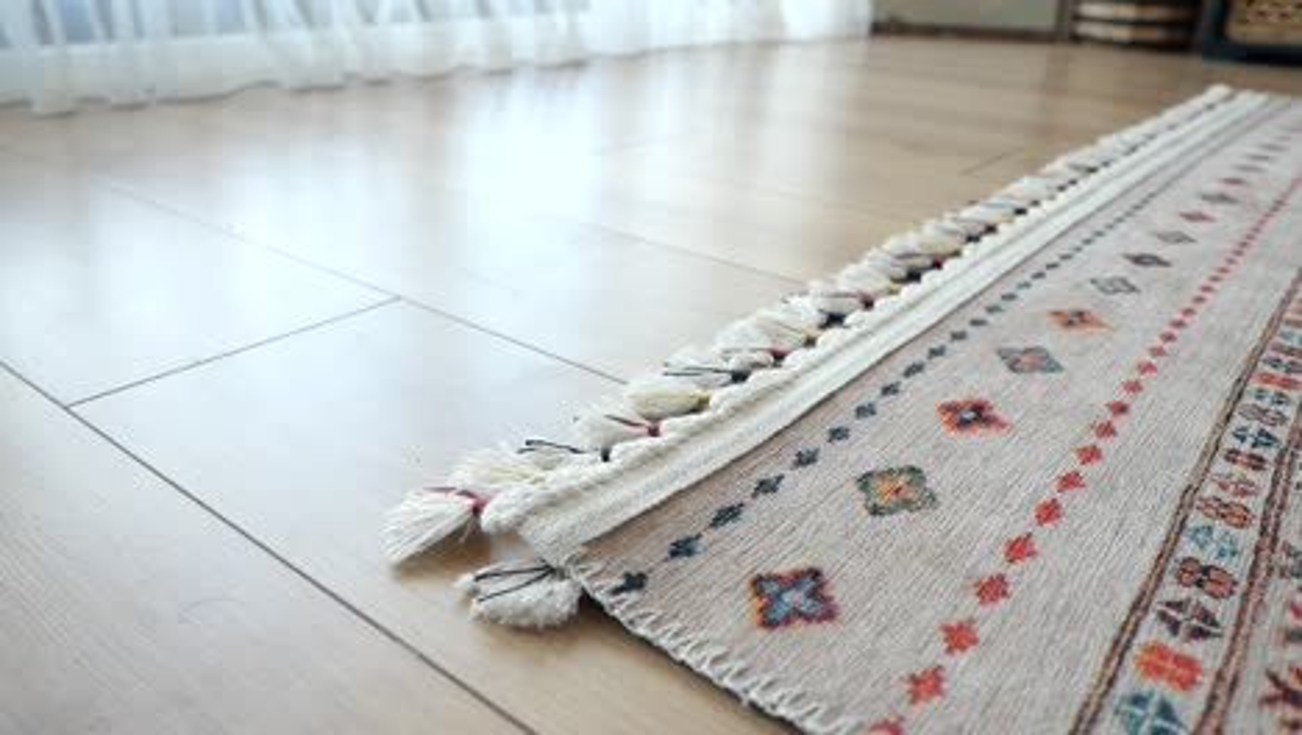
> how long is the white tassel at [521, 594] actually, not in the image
Roughly 6.4 centimeters.
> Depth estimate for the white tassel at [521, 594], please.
75.9 centimeters.
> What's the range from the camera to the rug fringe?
About 99.5 centimeters from the camera.
